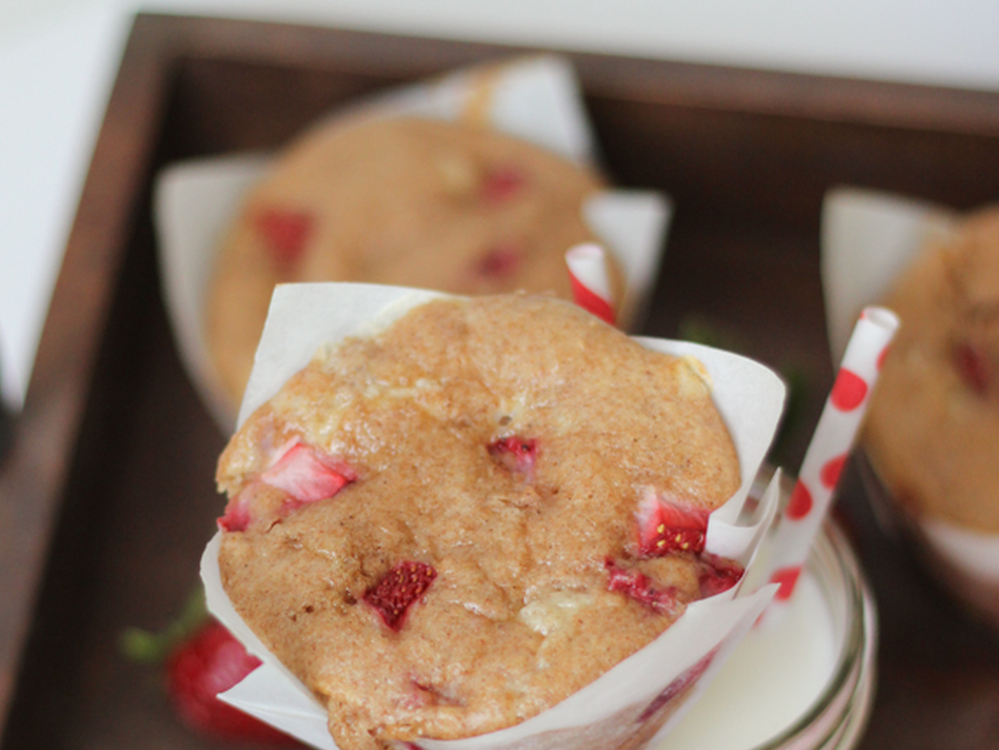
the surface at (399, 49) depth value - 51 cm
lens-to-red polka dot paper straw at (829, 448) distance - 35 cm
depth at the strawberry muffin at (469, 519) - 34 cm
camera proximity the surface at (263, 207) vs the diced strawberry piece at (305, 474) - the diced strawberry piece at (305, 474)
